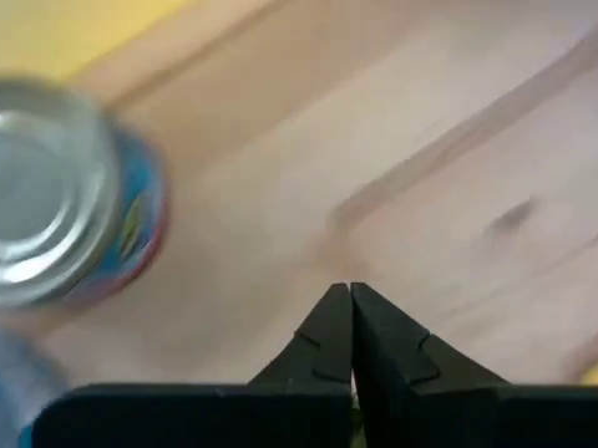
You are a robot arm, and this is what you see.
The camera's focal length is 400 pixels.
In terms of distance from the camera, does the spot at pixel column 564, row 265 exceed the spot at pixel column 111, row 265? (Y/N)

Y.

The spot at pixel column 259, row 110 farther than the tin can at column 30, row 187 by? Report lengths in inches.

1.7 inches.

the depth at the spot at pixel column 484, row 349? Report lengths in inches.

6.6 inches.

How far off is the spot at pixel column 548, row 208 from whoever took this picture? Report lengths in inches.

6.8 inches.

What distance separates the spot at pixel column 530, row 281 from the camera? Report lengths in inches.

6.7 inches.

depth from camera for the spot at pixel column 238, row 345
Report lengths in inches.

6.8 inches.

